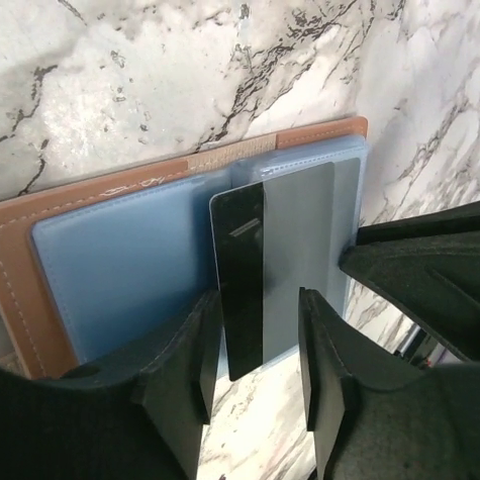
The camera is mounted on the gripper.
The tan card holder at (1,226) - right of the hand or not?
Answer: No.
